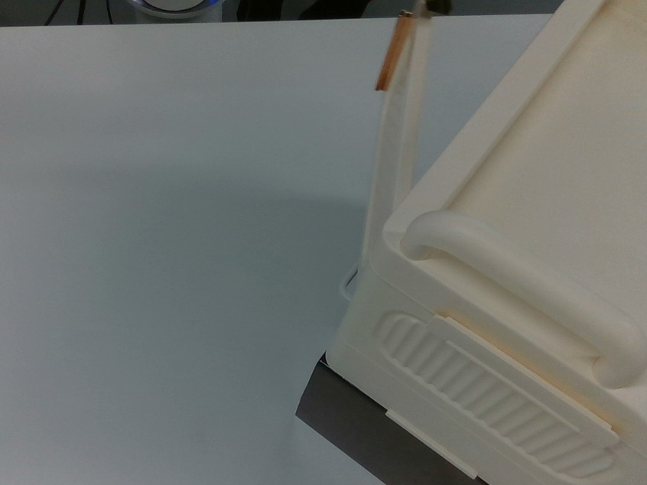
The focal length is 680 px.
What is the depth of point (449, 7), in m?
0.567
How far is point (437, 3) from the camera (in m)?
0.563
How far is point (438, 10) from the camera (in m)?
0.568
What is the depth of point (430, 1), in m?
0.568
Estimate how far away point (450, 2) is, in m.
0.565
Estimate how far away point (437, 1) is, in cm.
56.2
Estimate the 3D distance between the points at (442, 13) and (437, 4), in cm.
1.5
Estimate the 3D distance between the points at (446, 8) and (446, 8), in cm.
0.1
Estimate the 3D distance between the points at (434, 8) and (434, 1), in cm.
0.8
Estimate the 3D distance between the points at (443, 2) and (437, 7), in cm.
0.6
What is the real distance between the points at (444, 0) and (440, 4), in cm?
0.6
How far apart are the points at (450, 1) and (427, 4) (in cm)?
1.8
